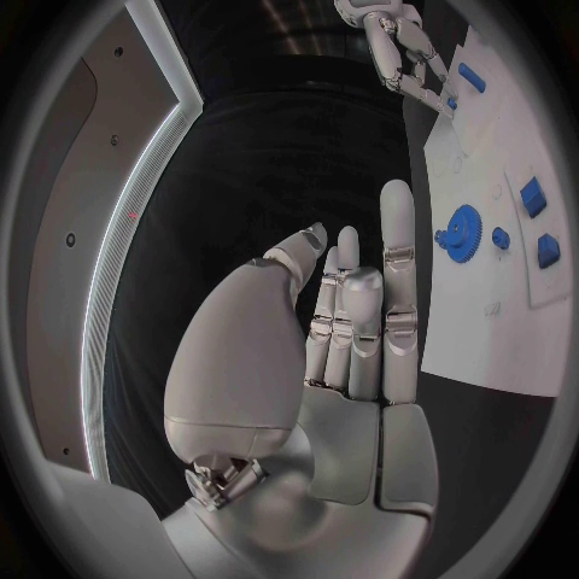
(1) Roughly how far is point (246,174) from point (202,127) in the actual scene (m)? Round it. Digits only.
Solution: 0.69
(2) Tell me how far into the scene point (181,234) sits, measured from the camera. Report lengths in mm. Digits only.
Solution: 653
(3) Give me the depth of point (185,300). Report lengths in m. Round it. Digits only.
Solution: 0.59
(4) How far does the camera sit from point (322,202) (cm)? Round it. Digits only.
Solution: 54
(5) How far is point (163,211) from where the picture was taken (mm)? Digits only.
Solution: 731
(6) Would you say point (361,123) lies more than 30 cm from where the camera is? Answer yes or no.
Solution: yes
